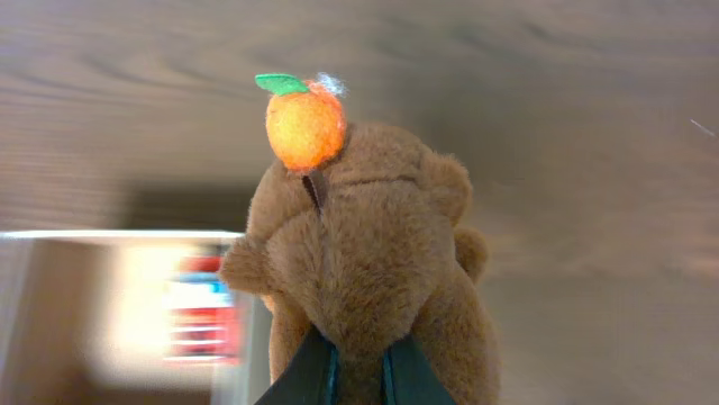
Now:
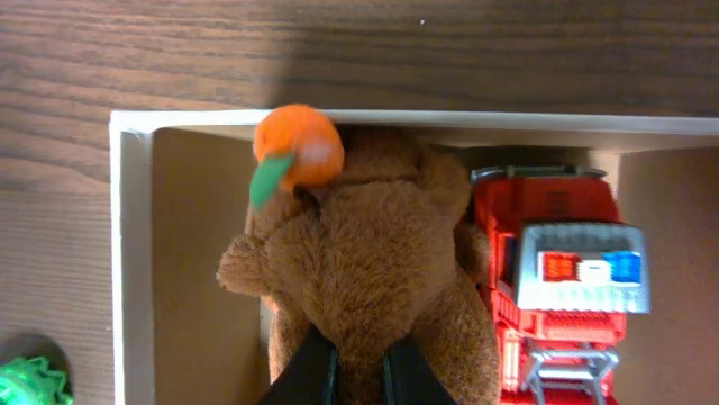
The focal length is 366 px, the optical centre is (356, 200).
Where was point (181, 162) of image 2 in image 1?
[46, 251]
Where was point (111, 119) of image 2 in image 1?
[33, 236]
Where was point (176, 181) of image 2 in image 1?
[42, 259]
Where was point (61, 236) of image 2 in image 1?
out of view
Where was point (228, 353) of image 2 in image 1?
[64, 353]
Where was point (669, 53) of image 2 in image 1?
hidden
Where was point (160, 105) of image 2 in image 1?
[61, 228]
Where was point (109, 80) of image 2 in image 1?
[36, 216]
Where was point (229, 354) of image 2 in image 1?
[65, 354]
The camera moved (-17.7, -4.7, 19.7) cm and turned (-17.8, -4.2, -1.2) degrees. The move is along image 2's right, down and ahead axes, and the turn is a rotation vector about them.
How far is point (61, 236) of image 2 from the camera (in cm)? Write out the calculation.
In image 1: out of view, so can't triangulate
Depth ≈ 21.4 cm
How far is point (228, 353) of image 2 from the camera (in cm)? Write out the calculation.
In image 1: (64, 353)
Lens distortion: small
Without the rotation = (64, 353) rotated by (17.8, 4.2, 1.2) degrees = (122, 222)
Parallax in y = 222 - 353 = -131 px
Pixels from centre = 222 - 200 = 22 px
Depth = (focal length × move down - pixels from centre × move ahead) / parallax = (366 × (-4.7) - 22 × 19.7) / (-131) = (-1720.2 - 433.4) / (-131) = -2153.6 / (-131) = 16.4 cm
